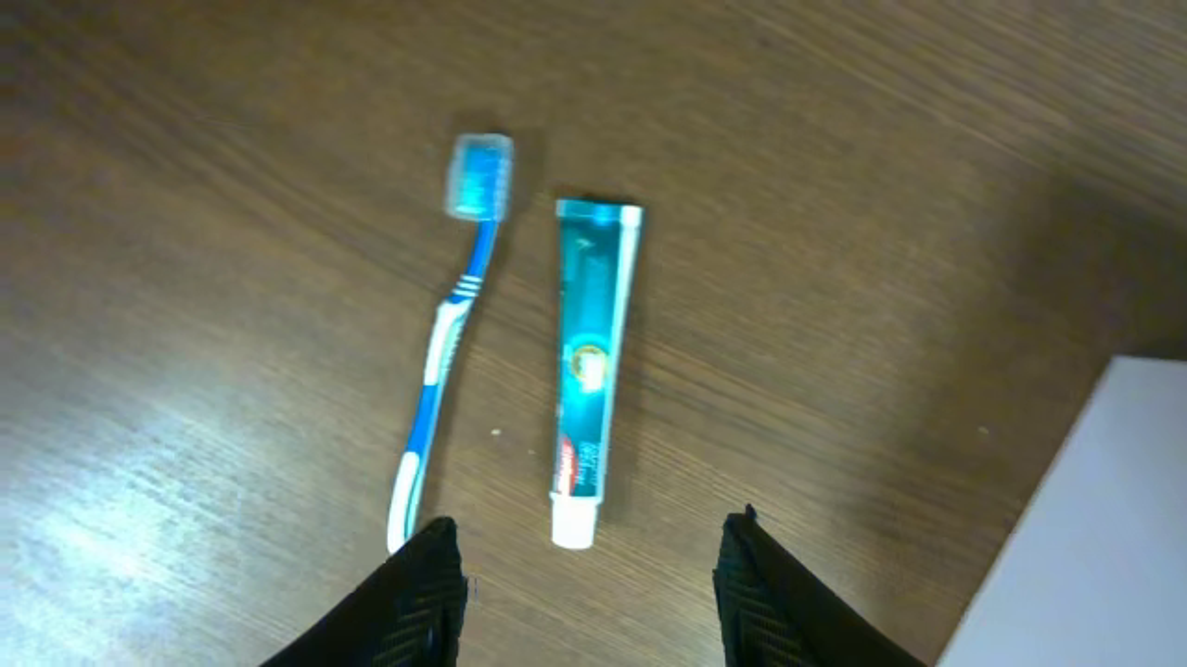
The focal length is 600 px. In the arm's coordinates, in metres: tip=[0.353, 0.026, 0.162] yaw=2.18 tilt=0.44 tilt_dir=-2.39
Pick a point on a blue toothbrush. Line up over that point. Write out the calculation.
Blue toothbrush: at (455, 334)
Spot straight below the gripper: (618, 404)
Offset right in the image ≈ -0.071 m
Offset up in the image ≈ 0.030 m
Image right, in the arm's axes = (cos(yaw), sin(yaw)) = (cos(2.18), sin(2.18)) = (-0.572, 0.820)
Image up, in the arm's axes = (-sin(yaw), cos(yaw)) = (-0.820, -0.572)
Move = offset right × image right + offset up × image up = -0.071 × (-0.572, 0.820) + 0.030 × (-0.820, -0.572) = (0.016, -0.075) m
Target = tip + move = (0.353, 0.026) + (0.016, -0.075) = (0.369, -0.049) m
Length of the move = √(0.016² + (-0.075)²) = 0.077 m
Lined up already (within 0.02 m)? 0.077 ≥ 0.02, so no
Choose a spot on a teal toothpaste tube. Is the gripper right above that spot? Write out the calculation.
Teal toothpaste tube: at (594, 352)
Spot straight below the gripper: (618, 404)
Offset right in the image ≈ -0.009 m
Offset up in the image ≈ 0.023 m
Image right, in the arm's axes = (cos(yaw), sin(yaw)) = (cos(2.18), sin(2.18)) = (-0.572, 0.820)
Image up, in the arm's axes = (-sin(yaw), cos(yaw)) = (-0.820, -0.572)
Move = offset right × image right + offset up × image up = -0.009 × (-0.572, 0.820) + 0.023 × (-0.820, -0.572) = (-0.014, -0.021) m
Target = tip + move = (0.353, 0.026) + (-0.014, -0.021) = (0.339, 0.005) m
Length of the move = √((-0.014)² + (-0.021)²) = 0.025 m
Lined up (within 0.02 m)? 0.025 ≥ 0.02, so no
